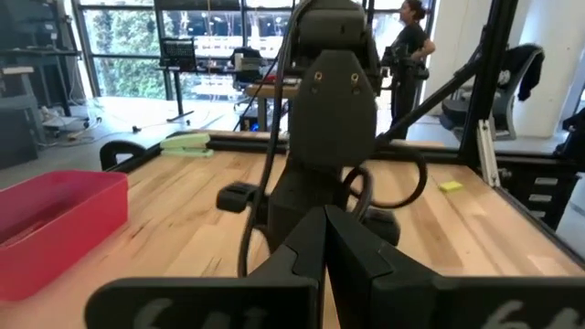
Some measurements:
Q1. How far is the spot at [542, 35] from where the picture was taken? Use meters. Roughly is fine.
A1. 3.37

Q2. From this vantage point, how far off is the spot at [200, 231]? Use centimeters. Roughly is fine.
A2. 42

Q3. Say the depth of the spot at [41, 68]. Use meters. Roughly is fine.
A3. 3.39

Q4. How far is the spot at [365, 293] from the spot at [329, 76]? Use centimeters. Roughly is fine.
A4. 16

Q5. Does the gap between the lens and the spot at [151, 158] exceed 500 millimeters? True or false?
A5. True

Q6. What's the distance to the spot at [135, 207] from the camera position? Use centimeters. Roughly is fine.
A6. 47

